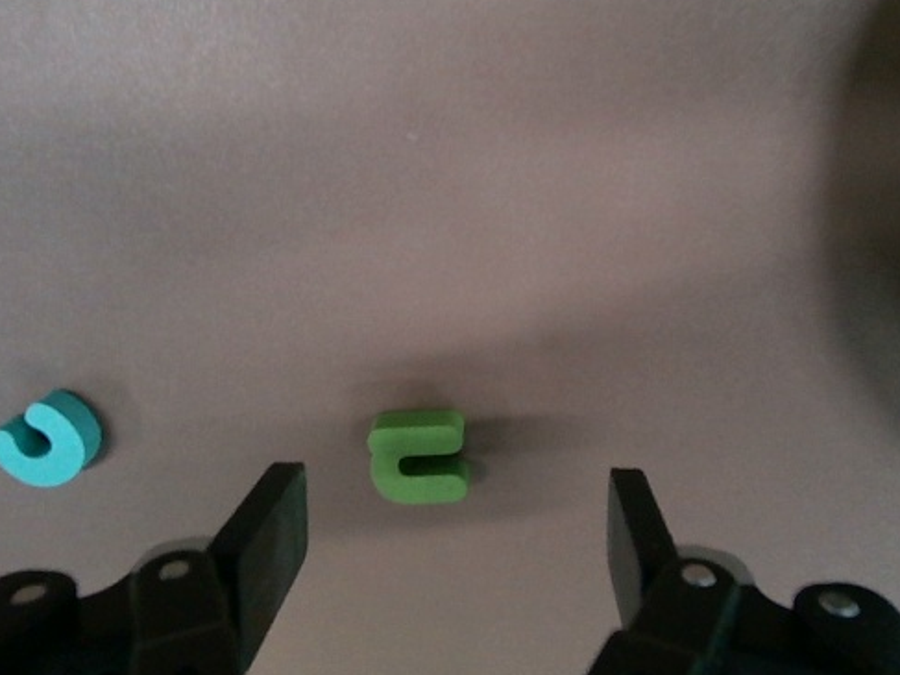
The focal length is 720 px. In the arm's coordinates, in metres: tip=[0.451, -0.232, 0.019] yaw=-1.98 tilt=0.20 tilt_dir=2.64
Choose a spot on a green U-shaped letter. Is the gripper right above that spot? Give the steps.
Green U-shaped letter: pixel (416, 457)
Going straight down, the gripper lands at: (461, 472)
Offset right in the picture: about -0.012 m
Offset up in the picture: about 0.001 m
Picture right, in the arm's axes = (cos(yaw), sin(yaw)) = (cos(-1.98), sin(-1.98)) = (-0.398, -0.917)
Picture up, in the arm's axes = (-sin(yaw), cos(yaw)) = (0.917, -0.398)
Move = offset right * picture right + offset up * picture up = -0.012 * (-0.398, -0.917) + 0.001 * (0.917, -0.398) = (0.006, 0.011) m
New position = tip + move = (0.451, -0.232) + (0.006, 0.011) = (0.457, -0.221) m
Length of the move = sqrt(0.006^2 + 0.011^2) = 0.013 m
Lined up (within 0.02 m)? 0.013 < 0.02, so yes
